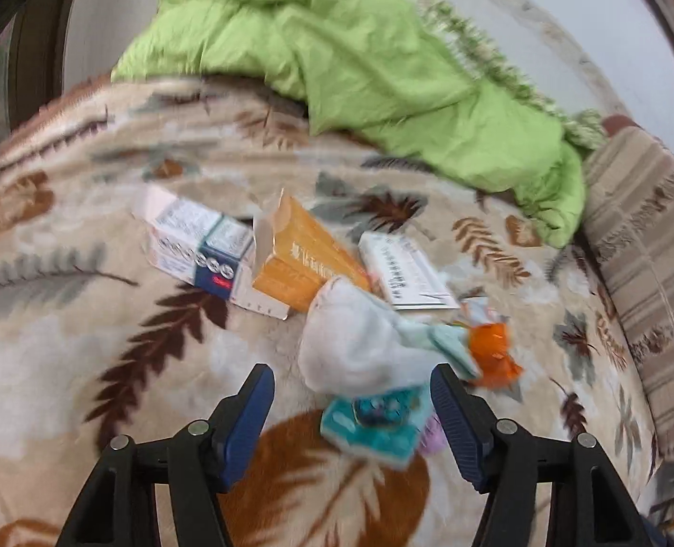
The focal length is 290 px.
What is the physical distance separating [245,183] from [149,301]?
0.15 m

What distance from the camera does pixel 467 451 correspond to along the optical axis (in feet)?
0.22

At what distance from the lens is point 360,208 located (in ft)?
1.03

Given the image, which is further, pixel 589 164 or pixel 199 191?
pixel 589 164

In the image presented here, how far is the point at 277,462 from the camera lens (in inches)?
5.11

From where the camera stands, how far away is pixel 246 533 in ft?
0.31

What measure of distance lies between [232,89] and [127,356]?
0.46m

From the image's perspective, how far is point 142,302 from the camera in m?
0.16

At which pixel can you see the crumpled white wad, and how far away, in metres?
(354, 342), 0.132 metres

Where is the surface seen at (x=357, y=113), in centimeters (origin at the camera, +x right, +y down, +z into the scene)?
(2.8, -24.9, 40.4)

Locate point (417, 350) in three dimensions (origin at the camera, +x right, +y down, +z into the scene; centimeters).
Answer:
(3.9, 3.7, 13.5)

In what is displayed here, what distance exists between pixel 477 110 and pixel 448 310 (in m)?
0.50

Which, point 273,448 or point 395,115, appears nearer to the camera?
point 273,448

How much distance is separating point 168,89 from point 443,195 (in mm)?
499

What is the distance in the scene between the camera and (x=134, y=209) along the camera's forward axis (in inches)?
7.91

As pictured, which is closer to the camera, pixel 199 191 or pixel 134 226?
pixel 134 226

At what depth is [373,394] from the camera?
142 millimetres

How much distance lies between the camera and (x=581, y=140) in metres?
0.53
